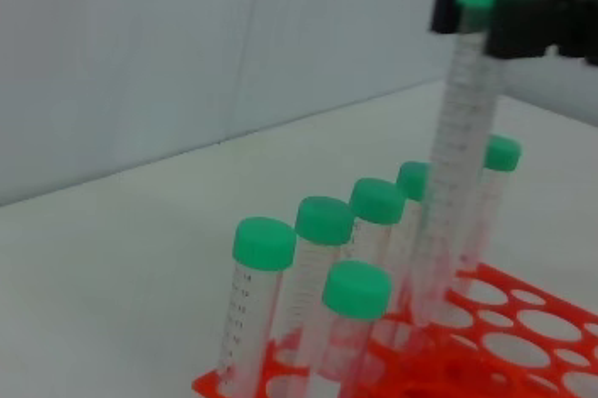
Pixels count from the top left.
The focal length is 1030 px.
If the test tube at <263, 249> is tapped gently on its right side as the camera sees it, so it shifts a bit, are the green cap at <358, 287> and the test tube at <263, 249> closer together or further apart afterwards?
further apart
To bring the green cap at <358, 287> into the middle of the view after focusing on the test tube at <263, 249>, should I tell the operator to pan right or left?
right
